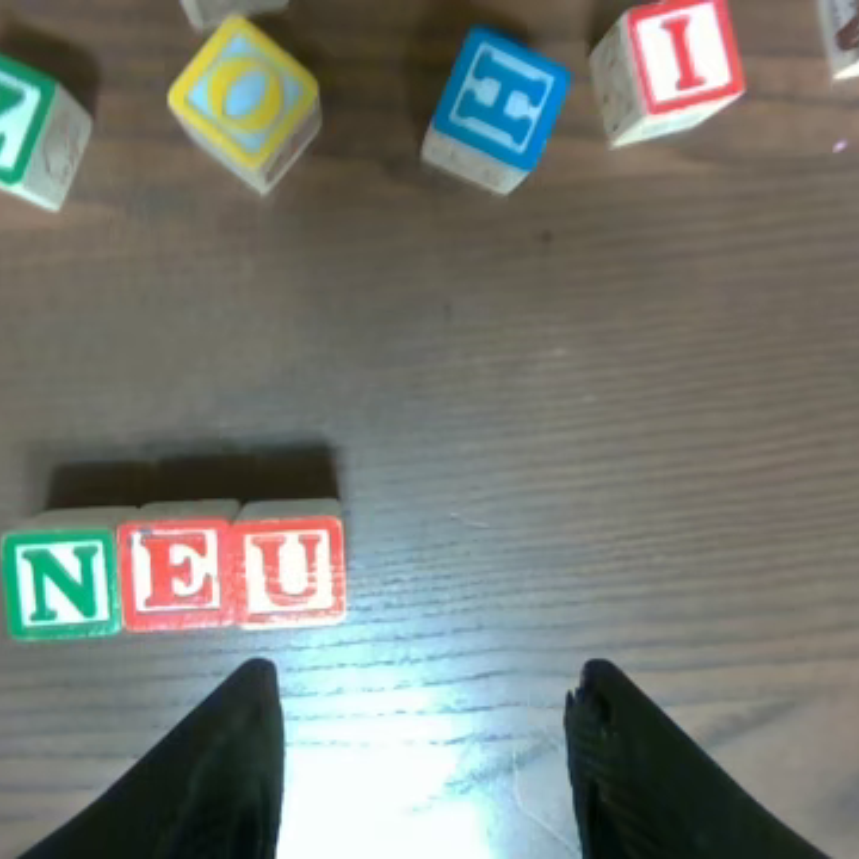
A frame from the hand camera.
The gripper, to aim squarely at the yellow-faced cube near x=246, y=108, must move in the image up.
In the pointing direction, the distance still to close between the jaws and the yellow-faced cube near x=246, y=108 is 14.7 centimeters.
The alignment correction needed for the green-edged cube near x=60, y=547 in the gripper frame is 9.5 centimeters left and 4.7 centimeters down.
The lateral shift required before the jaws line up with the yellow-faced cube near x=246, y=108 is 4.4 centimeters left.
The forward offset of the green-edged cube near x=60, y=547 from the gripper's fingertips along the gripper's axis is 10.1 centimeters.
